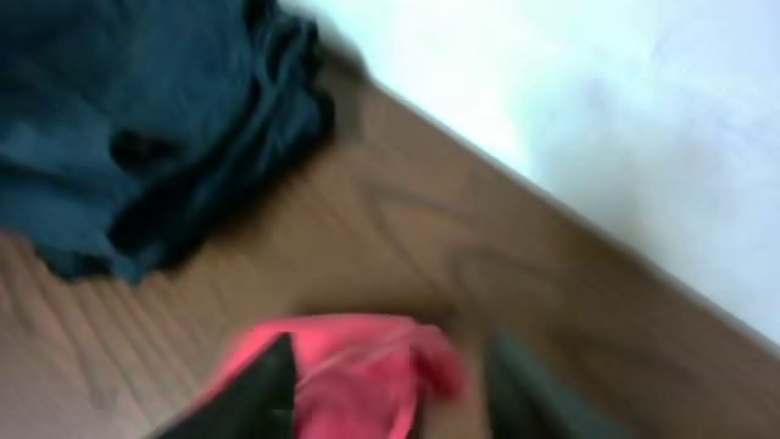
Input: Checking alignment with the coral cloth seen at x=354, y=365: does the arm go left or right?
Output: That's left.
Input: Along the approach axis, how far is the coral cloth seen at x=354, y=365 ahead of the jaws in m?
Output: Estimated 0.121 m.
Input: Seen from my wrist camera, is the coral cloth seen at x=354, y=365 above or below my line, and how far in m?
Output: That's 0.122 m down, gripper frame.
